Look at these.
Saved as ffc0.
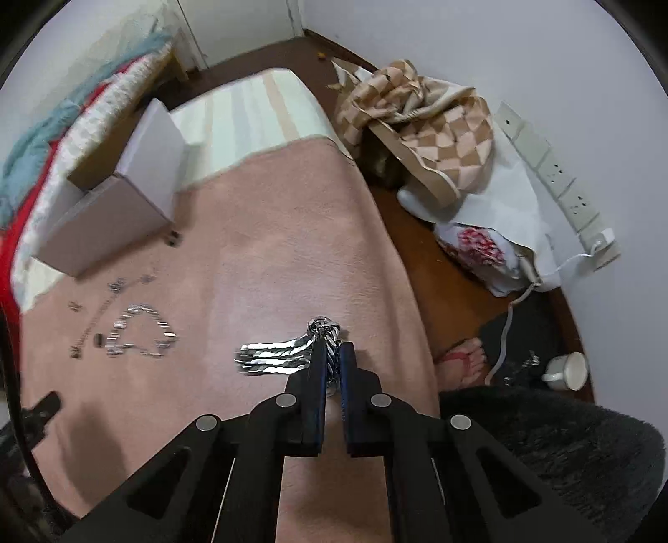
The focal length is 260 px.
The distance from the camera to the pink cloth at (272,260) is 16.1 cm.
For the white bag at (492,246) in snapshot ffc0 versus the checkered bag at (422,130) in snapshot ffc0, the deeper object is the checkered bag.
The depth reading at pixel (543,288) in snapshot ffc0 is 40.5 cm.
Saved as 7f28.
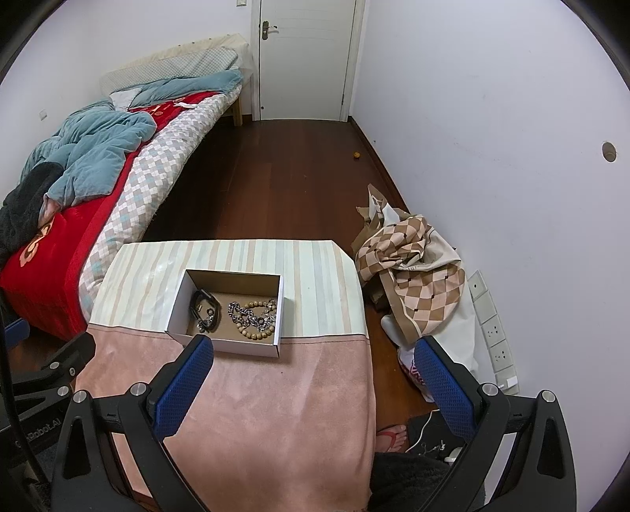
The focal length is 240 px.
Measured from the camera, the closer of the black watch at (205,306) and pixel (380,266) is the black watch at (205,306).
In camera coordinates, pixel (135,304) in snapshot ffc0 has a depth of 16.3 cm.
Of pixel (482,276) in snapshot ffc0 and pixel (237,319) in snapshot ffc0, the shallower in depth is pixel (237,319) in snapshot ffc0.
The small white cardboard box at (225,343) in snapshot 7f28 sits 32.7 cm from the camera.
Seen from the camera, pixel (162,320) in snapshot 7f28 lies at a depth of 39.3 cm.
